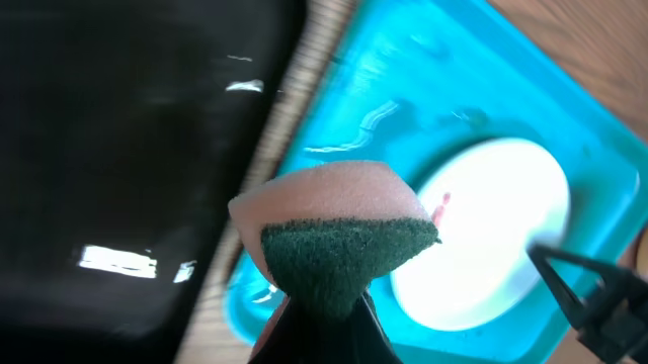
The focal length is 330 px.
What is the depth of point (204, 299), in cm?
24.8
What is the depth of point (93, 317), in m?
0.223
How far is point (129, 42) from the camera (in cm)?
18.0
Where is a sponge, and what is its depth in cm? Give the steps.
Location: (327, 256)
Edges: (349, 218), (350, 312)
Apparent span = sqrt((350 - 349)**2 + (312 - 218)**2) = 94 px
Physical span ~ 2.1 cm
Distance = focal length * physical span / apparent span = 330 * 2.1 / 94 = 7.4 cm
